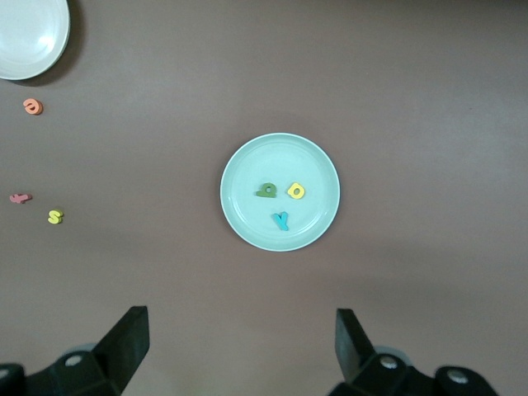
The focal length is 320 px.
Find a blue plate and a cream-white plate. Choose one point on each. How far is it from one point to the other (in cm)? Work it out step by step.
Blue plate: at (286, 222), depth ≈ 55.7 cm
Cream-white plate: at (34, 25), depth ≈ 52.0 cm
Offset in the image plane ≈ 52.9 cm
Depth offset = 55.7 - 52.0 = 3.7 cm
Total distance = √(offset in the image plane² + depth offset²) = √(52.9² + 3.7²) = 53.0 cm
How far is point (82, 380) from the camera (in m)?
0.10
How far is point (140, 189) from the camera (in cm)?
56.4
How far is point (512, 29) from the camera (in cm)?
50.4
